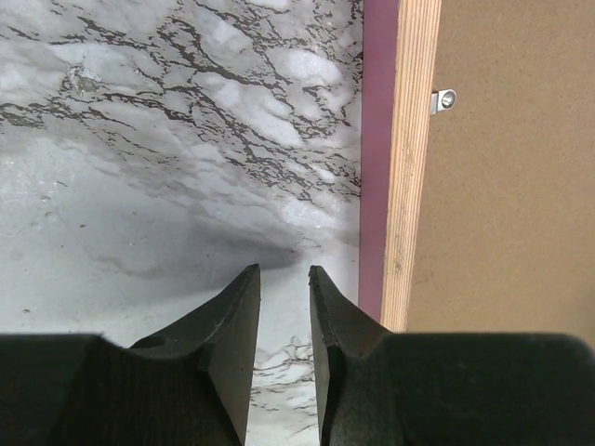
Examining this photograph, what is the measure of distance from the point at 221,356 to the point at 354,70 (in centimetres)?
10.4

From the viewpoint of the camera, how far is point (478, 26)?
13.2 centimetres

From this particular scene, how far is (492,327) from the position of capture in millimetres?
233

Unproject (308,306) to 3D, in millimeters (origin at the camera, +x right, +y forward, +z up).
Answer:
(4, 172, -37)

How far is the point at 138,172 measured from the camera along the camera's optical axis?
4.63 inches

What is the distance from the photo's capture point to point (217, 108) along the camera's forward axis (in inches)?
4.63

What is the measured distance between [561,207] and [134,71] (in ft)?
0.716

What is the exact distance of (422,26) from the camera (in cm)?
10.8

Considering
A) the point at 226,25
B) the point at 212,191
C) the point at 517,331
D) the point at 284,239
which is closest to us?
the point at 226,25

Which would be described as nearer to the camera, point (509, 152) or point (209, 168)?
point (209, 168)

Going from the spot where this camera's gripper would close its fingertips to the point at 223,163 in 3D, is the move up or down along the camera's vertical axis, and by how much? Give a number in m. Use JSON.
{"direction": "up", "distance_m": 0.041}

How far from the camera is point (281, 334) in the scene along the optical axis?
17.4cm

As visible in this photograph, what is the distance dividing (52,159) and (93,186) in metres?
0.013

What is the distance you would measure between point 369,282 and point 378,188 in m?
0.048

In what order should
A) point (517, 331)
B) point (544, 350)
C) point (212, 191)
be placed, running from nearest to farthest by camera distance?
point (544, 350)
point (212, 191)
point (517, 331)

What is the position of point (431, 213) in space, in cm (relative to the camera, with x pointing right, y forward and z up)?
(6.0, 16.6, 0.7)

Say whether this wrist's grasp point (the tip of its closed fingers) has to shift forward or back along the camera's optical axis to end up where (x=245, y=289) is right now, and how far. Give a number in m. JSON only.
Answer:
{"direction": "back", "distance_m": 0.036}

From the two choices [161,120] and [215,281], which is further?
[215,281]

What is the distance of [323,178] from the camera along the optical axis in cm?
14.4

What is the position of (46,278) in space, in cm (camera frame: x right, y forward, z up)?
(-8.6, 12.2, -1.7)

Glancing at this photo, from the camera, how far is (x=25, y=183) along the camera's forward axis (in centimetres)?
10.7

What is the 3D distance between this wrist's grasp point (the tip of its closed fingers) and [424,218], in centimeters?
7.0

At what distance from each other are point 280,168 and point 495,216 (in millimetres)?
119

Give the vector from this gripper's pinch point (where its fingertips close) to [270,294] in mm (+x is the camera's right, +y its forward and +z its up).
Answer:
(-7, 11, -10)

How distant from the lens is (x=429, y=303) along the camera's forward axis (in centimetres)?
19.9

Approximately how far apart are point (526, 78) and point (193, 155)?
0.454 feet

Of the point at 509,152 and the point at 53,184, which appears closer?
the point at 53,184
